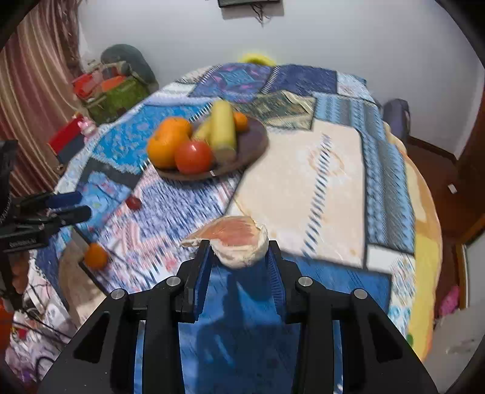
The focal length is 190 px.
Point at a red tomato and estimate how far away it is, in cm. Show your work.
Pixel: (194, 158)
Endpoints: (174, 159), (213, 155)
Span in pixels = sqrt((213 - 174)^2 + (159 - 155)^2) = 39 px
Physical span: about 4.9 cm
Depth = focal length * physical span / span in pixels = 190 * 4.9 / 39 = 23.9 cm
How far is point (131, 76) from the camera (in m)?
1.151
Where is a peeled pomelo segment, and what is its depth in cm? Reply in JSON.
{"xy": [233, 248], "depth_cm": 11.8}
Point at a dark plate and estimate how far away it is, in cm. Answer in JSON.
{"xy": [253, 141], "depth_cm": 27.6}
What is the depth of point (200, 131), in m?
0.282
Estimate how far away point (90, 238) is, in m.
0.224
